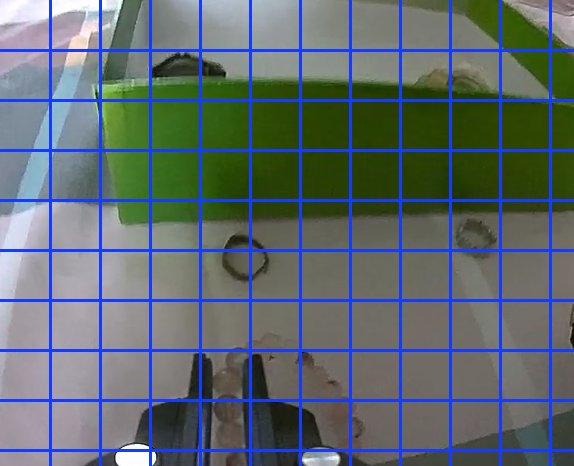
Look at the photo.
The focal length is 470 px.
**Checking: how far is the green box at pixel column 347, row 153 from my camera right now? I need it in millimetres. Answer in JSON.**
{"answer_mm": 195}

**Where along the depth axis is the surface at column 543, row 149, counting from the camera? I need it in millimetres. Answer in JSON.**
{"answer_mm": 212}

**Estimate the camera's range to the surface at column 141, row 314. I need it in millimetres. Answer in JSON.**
{"answer_mm": 176}

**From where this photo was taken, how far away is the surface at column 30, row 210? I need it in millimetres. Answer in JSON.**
{"answer_mm": 204}

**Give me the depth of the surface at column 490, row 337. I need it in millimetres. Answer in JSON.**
{"answer_mm": 189}

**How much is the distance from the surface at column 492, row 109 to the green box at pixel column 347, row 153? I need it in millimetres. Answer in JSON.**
{"answer_mm": 69}

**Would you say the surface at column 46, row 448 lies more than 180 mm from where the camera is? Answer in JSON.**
{"answer": false}

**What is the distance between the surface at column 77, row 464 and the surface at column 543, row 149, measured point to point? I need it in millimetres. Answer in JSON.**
{"answer_mm": 246}

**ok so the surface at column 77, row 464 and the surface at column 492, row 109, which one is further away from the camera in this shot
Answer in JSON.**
{"answer": "surface at column 492, row 109"}

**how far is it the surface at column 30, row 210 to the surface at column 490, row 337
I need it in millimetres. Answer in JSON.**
{"answer_mm": 221}

